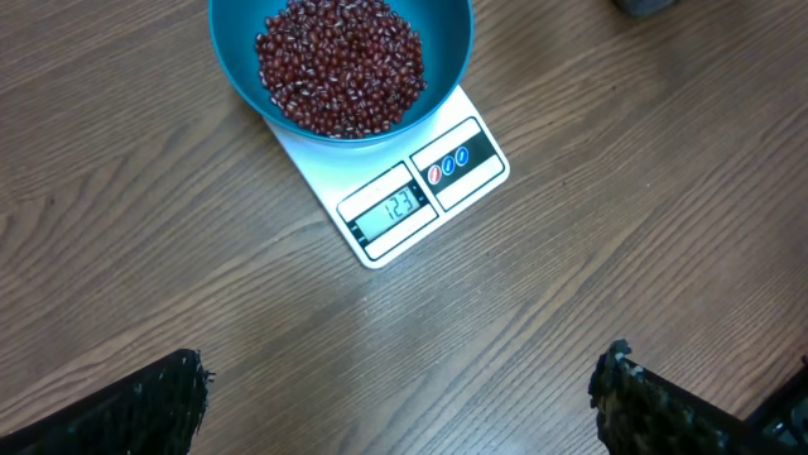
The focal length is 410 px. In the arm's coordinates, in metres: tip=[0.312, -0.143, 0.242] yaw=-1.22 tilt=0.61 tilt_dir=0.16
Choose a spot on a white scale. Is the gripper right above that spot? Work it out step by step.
White scale: at (394, 185)
Where the gripper would land: (364, 310)
Gap right in the picture ≈ 0.021 m
Gap up in the picture ≈ 0.101 m
Picture right, in the arm's axes = (cos(yaw), sin(yaw)) = (cos(-1.22), sin(-1.22)) = (0.344, -0.939)
Picture up, in the arm's axes = (-sin(yaw), cos(yaw)) = (0.939, 0.344)
Move = gap right * picture right + gap up * picture up = 0.021 * (0.344, -0.939) + 0.101 * (0.939, 0.344) = (0.102, 0.015) m
Target = tip + move = (0.312, -0.143) + (0.102, 0.015) = (0.414, -0.128) m
Distance to move = sqrt(0.102^2 + 0.015^2) = 0.103 m
Lined up (within 0.02 m)? 0.103 >= 0.02, so no
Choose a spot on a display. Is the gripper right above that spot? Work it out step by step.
Display: at (383, 216)
Where the gripper would land: (364, 310)
Gap right in the picture ≈ 0.013 m
Gap up in the picture ≈ 0.075 m
Picture right, in the arm's axes = (cos(yaw), sin(yaw)) = (cos(-1.22), sin(-1.22)) = (0.344, -0.939)
Picture up, in the arm's axes = (-sin(yaw), cos(yaw)) = (0.939, 0.344)
Move = gap right * picture right + gap up * picture up = 0.013 * (0.344, -0.939) + 0.075 * (0.939, 0.344) = (0.075, 0.014) m
Target = tip + move = (0.312, -0.143) + (0.075, 0.014) = (0.387, -0.129) m
Distance to move = sqrt(0.075^2 + 0.014^2) = 0.076 m
Lined up (within 0.02 m)? 0.076 >= 0.02, so no
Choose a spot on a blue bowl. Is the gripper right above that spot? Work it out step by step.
Blue bowl: at (234, 25)
Where the gripper would land: (364, 310)
Gap right in the picture ≈ -0.094 m
Gap up in the picture ≈ 0.189 m
Picture right, in the arm's axes = (cos(yaw), sin(yaw)) = (cos(-1.22), sin(-1.22)) = (0.344, -0.939)
Picture up, in the arm's axes = (-sin(yaw), cos(yaw)) = (0.939, 0.344)
Move = gap right * picture right + gap up * picture up = -0.094 * (0.344, -0.939) + 0.189 * (0.939, 0.344) = (0.145, 0.153) m
Target = tip + move = (0.312, -0.143) + (0.145, 0.153) = (0.457, 0.010) m
Distance to move = sqrt(0.145^2 + 0.153^2) = 0.211 m
Lined up (within 0.02 m)? 0.211 >= 0.02, so no
